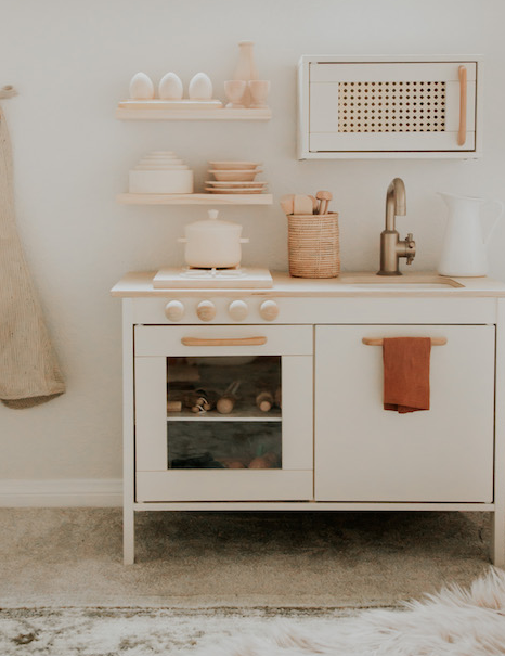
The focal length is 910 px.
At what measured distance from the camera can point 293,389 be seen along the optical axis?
97.4 inches

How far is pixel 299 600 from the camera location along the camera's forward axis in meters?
2.30

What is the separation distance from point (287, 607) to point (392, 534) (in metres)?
0.62

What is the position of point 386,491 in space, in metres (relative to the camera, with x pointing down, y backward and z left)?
(0.45, -2.51, -0.37)

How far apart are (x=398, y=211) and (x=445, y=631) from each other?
124 cm

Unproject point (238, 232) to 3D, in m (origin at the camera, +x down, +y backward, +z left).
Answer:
(-0.28, -2.66, 0.04)

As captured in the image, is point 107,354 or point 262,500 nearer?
point 262,500

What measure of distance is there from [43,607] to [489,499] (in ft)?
3.98

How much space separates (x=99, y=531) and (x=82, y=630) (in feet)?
2.21

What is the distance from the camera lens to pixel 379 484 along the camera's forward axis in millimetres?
2504

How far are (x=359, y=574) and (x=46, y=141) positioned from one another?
1.62 m

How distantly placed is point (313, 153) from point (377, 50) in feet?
1.46

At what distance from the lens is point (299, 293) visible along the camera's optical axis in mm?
2436

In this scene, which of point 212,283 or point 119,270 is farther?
point 119,270

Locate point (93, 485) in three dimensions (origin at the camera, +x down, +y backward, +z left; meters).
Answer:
(0.52, -3.02, 0.53)

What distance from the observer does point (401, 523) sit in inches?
113

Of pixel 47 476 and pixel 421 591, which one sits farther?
pixel 47 476

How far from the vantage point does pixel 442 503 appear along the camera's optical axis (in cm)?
251

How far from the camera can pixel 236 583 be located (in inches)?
94.7

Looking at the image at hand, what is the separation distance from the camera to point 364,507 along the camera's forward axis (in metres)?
2.51

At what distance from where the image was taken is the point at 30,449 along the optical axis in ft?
9.88
